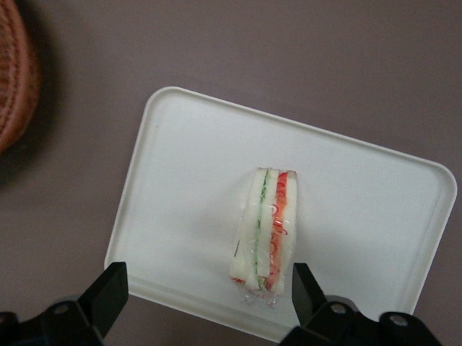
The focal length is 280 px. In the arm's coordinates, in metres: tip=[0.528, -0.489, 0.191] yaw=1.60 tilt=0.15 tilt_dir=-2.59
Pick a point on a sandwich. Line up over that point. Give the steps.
Sandwich: at (268, 234)
Where the gripper would land: (233, 213)
Gap right in the picture ≈ 0.038 m
Gap up in the picture ≈ -0.008 m
Picture right, in the arm's axes = (cos(yaw), sin(yaw)) = (cos(1.60), sin(1.60)) = (-0.029, 1.000)
Picture up, in the arm's axes = (-sin(yaw), cos(yaw)) = (-1.000, -0.029)
Move = gap right · picture right + gap up · picture up = 0.038 · (-0.029, 1.000) + (-0.008) · (-1.000, -0.029) = (0.007, 0.038) m
Target = tip + move = (0.528, -0.489) + (0.007, 0.038) = (0.535, -0.451) m
Length of the move = √(0.007² + 0.038²) = 0.039 m
Already lined up (within 0.02 m)? 0.039 ≥ 0.02, so no
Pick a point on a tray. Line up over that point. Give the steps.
Tray: at (180, 187)
Where the gripper would land: (233, 213)
Gap right in the picture ≈ -0.066 m
Gap up in the picture ≈ 0.033 m
Picture right, in the arm's axes = (cos(yaw), sin(yaw)) = (cos(1.60), sin(1.60)) = (-0.029, 1.000)
Picture up, in the arm's axes = (-sin(yaw), cos(yaw)) = (-1.000, -0.029)
Move = gap right · picture right + gap up · picture up = -0.066 · (-0.029, 1.000) + 0.033 · (-1.000, -0.029) = (-0.031, -0.067) m
Target = tip + move = (0.528, -0.489) + (-0.031, -0.067) = (0.497, -0.556) m
Length of the move = √((-0.031)² + (-0.067)²) = 0.074 m
Already lined up (within 0.02 m)? 0.074 ≥ 0.02, so no
